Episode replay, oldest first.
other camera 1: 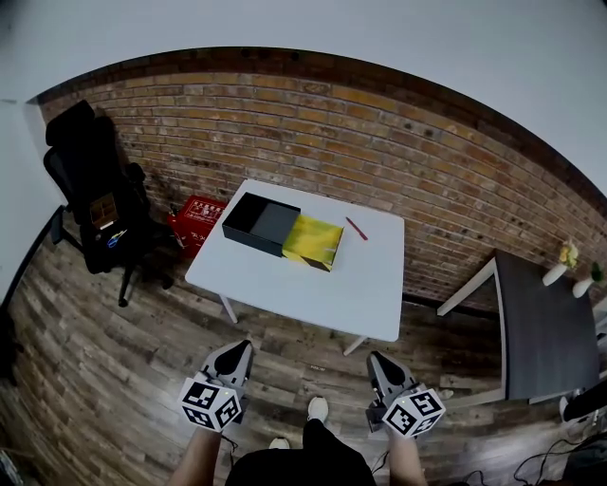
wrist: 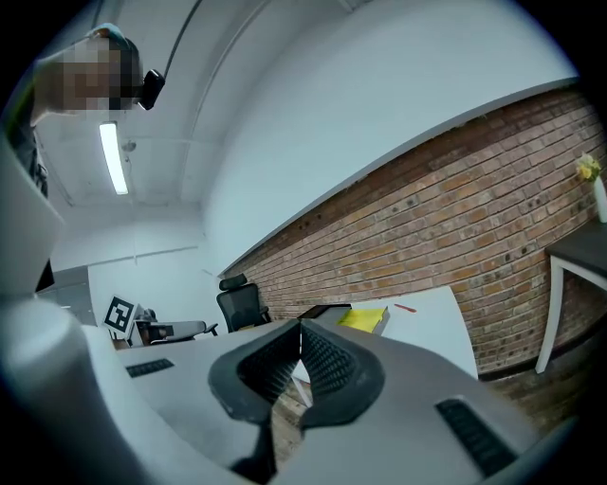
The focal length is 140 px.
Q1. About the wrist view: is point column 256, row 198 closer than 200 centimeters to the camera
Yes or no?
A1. Yes.

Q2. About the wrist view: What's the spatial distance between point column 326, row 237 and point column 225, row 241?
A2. ~153 centimeters

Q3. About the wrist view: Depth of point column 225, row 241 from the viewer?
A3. The camera is 184 centimeters from point column 225, row 241.

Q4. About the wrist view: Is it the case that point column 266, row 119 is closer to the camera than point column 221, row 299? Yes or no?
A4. Yes.

